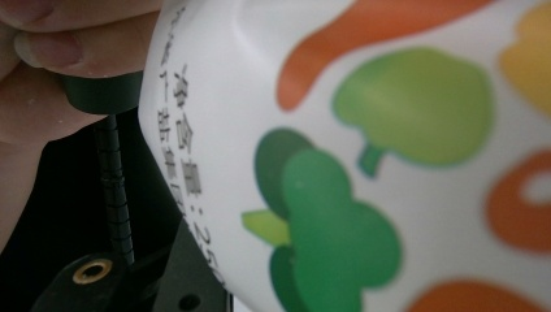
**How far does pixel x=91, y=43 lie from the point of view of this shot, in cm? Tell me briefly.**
Pixel x=91, y=43 lies at roughly 10 centimetres from the camera.

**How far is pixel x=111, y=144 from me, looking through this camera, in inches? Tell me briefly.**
The camera is separated from pixel x=111, y=144 by 7 inches.

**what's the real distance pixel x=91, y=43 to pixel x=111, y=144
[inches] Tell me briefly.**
Measured point to point, pixel x=91, y=43 and pixel x=111, y=144 are 4 inches apart.

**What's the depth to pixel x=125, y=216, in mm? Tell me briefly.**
Relative to the camera, pixel x=125, y=216 sits at a depth of 186 millimetres.

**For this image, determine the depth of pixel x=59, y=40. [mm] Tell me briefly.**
From the lens, pixel x=59, y=40 is about 93 millimetres away.

